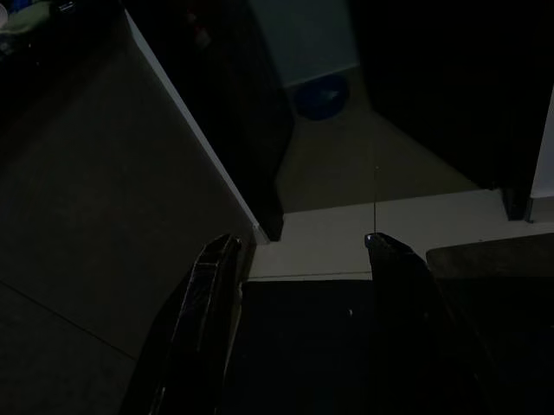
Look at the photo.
Question: Which is further off, the spot at (170, 143) or the spot at (196, 28)?
Answer: the spot at (196, 28)

Question: Which is further off, the spot at (15, 145) or the spot at (138, 133)?
Answer: the spot at (138, 133)

Question: Compute the norm of the vector from the spot at (149, 189) to the spot at (196, 28).
Answer: around 20.3 inches

Question: What depth does the camera see the spot at (169, 192) at?
Answer: around 30.8 inches

Question: Estimate the camera's range to the spot at (149, 189).
Answer: around 28.7 inches

Question: Distance of the spot at (15, 145) relative to the spot at (138, 133)?
Answer: around 9.7 inches

Question: What distance is the spot at (152, 169) from the camera at?
Answer: around 29.3 inches

